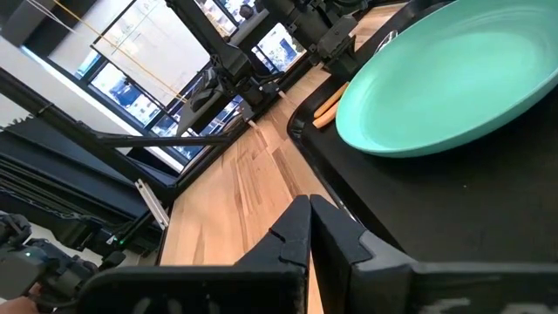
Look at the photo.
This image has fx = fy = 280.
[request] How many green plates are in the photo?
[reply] There is one green plate.
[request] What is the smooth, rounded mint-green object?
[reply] A plate
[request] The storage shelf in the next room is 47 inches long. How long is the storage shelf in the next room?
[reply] The storage shelf in the next room is 47 inches long.
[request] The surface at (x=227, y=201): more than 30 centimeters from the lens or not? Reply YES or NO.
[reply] YES
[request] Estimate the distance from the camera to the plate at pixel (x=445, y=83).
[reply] approx. 32.5 centimeters
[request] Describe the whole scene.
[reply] A black gripper reaches in from the bottom edge over a wooden work surface, where a green plate rests on a black surface. Black robotic equipment and framing stand around the table. Large windows let in bright light in the background.
